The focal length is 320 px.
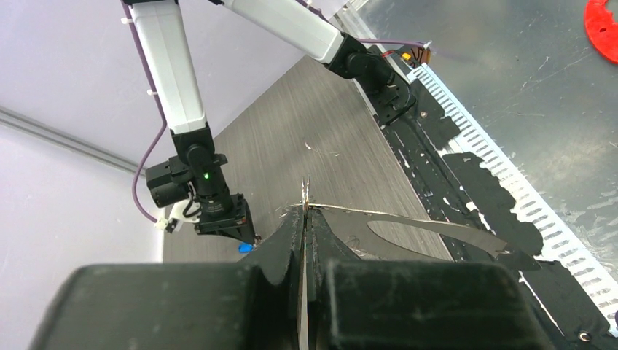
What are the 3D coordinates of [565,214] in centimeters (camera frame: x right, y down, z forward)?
(29.5, 4.3, 35.7)

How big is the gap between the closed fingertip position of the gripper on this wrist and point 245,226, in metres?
0.481

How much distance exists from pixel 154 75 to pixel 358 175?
0.357 m

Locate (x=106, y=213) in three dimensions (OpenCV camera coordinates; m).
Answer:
(-0.567, 0.101, 0.874)

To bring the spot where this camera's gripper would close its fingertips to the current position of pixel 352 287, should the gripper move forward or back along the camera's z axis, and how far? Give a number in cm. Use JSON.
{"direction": "back", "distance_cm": 11.6}

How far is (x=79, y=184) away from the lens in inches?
33.84

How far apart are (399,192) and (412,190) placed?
0.020 m

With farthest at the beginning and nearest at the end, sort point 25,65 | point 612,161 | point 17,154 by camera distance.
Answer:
point 17,154, point 25,65, point 612,161

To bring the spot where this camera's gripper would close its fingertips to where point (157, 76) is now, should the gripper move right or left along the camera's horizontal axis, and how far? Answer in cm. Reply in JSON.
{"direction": "left", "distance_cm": 19.4}

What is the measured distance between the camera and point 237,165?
0.831m

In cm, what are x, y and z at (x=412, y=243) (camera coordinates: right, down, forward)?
(15.2, 9.8, 46.1)

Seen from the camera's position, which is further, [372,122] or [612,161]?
[372,122]

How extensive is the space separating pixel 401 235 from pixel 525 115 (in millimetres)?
237

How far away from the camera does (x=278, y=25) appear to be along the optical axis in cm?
44.4

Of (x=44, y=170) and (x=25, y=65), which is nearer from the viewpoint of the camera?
(x=25, y=65)

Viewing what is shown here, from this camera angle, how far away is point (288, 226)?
114mm

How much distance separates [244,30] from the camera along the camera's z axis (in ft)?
2.534

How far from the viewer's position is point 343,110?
0.657 meters

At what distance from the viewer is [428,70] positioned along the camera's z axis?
558 millimetres

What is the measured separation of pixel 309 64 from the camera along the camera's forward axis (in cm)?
80.3

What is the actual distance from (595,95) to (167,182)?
0.606 meters

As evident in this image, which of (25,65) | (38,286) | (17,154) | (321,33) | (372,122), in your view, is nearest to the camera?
(321,33)

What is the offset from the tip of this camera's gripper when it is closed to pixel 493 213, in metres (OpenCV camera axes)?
(0.241, 0.029, 0.256)

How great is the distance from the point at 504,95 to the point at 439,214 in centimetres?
19.8

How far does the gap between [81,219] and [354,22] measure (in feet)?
2.786

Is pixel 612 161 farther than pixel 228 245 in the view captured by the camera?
No

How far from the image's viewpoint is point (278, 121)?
31.04 inches
